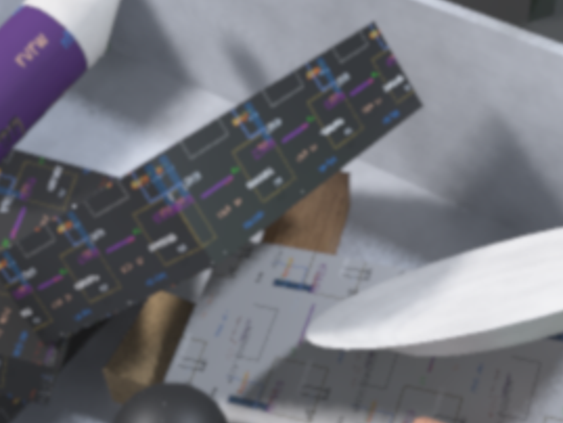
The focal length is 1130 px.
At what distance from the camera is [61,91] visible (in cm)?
74.9

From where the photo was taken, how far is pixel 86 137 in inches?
35.30

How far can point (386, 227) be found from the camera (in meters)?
0.82

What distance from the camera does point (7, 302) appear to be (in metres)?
0.67
